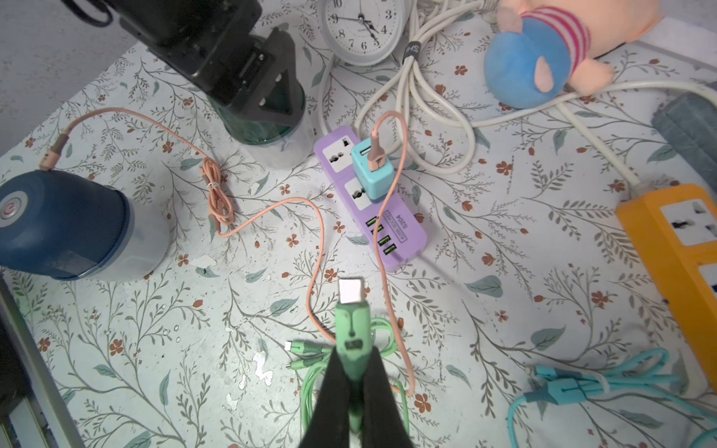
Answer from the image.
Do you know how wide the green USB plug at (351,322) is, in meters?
0.011 meters wide.

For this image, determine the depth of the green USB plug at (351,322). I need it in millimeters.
Close to 76 millimeters.

